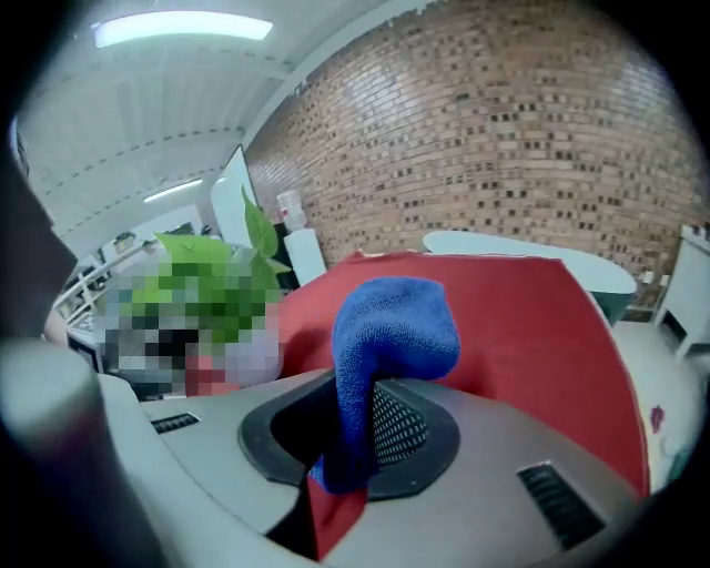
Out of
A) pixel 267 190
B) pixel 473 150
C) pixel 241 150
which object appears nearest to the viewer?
pixel 473 150

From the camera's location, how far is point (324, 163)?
65.96 inches

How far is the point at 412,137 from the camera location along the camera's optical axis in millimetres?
1058

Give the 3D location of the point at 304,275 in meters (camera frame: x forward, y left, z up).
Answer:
(2.290, 0.635, 0.097)

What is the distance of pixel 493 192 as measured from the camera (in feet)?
3.008

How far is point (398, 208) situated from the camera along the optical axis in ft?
4.732

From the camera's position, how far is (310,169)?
72.01 inches

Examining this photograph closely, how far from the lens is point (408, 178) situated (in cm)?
125.4

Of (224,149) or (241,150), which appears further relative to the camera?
(224,149)

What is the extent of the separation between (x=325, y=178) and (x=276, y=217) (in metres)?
1.424

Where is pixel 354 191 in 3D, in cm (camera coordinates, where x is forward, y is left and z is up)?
(163.5, -4.8, 96.3)

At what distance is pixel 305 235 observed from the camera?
2074 millimetres

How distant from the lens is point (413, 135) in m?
1.049

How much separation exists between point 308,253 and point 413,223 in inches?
53.00

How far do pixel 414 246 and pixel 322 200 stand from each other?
1257 mm

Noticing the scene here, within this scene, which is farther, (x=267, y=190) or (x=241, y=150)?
(x=267, y=190)

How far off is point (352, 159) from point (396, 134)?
0.511 meters
